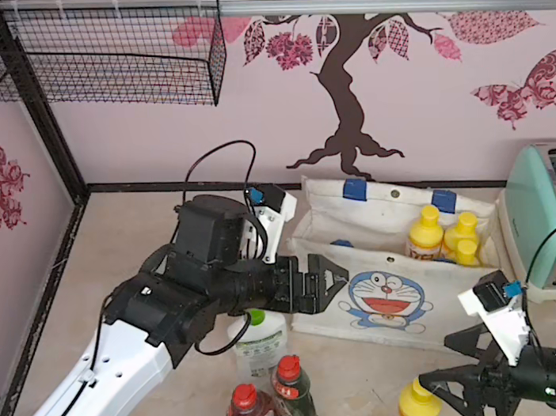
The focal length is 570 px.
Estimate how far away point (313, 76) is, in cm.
109.4
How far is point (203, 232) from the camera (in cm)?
54.9
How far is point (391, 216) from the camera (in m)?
0.94
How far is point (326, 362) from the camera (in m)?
0.98
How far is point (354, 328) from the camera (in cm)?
98.6
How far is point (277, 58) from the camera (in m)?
1.06
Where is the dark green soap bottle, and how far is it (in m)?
(294, 403), 0.782 m
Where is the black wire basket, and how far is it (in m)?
(142, 57), 0.815 m
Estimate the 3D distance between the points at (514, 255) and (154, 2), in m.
0.77
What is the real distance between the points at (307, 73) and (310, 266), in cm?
55.3
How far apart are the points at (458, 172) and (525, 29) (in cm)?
34.0
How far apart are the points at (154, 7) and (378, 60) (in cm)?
40.3
